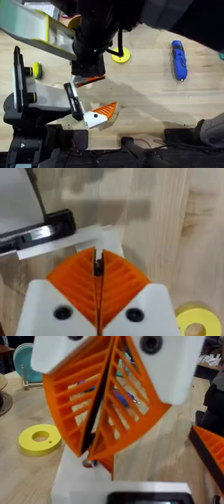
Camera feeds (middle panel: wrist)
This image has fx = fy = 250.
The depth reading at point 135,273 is 17.0 cm.
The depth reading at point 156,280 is 41.8 cm.
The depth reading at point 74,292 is 15.8 cm.
